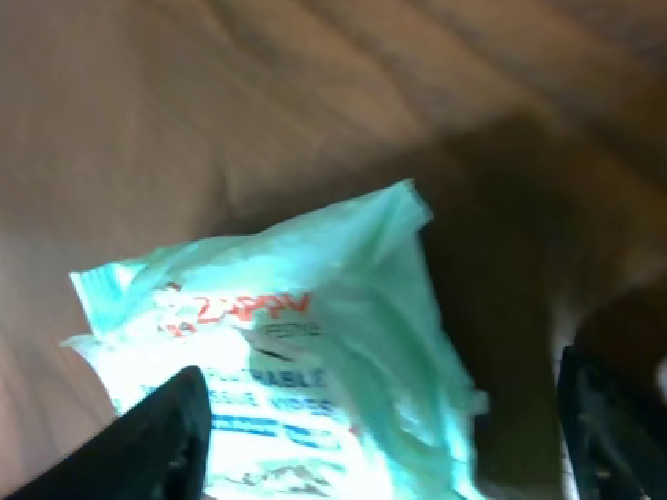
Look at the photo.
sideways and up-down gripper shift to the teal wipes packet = Left by 0.013 m / up by 0.020 m
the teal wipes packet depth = 0.088 m
